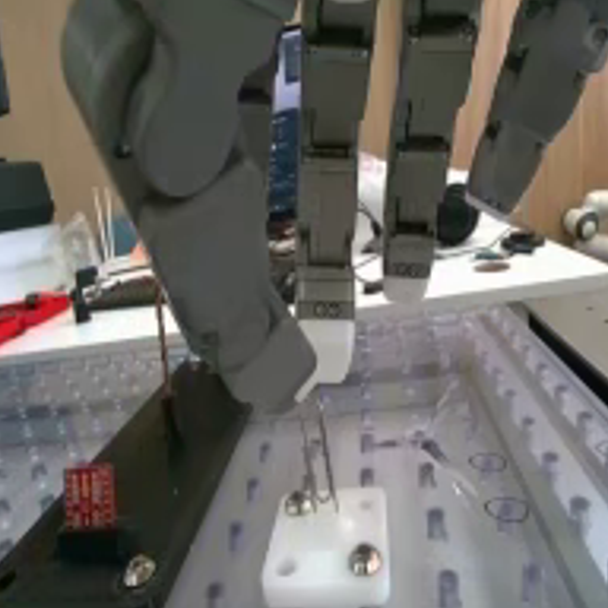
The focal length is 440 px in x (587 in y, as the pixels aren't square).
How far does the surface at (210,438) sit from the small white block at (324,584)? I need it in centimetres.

10.2 cm

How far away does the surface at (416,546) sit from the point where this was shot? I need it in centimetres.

14.7 cm

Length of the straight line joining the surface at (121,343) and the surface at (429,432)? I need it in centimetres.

60.5 cm

